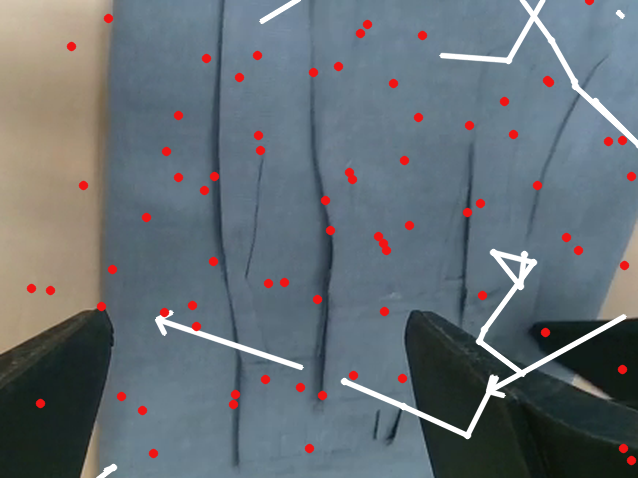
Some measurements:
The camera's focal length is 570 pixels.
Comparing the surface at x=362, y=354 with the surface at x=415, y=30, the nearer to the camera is the surface at x=415, y=30.
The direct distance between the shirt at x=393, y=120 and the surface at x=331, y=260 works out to 5.7 centimetres.
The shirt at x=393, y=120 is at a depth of 20.6 centimetres.
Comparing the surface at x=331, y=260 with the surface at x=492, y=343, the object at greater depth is the surface at x=492, y=343.
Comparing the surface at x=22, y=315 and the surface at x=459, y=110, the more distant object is the surface at x=459, y=110.
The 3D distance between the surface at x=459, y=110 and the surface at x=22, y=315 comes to 17.1 centimetres.
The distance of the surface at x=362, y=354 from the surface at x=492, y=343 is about 6.4 centimetres.
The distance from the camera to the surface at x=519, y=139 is 23.6 centimetres.
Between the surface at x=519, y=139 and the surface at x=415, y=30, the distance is 7.1 centimetres.
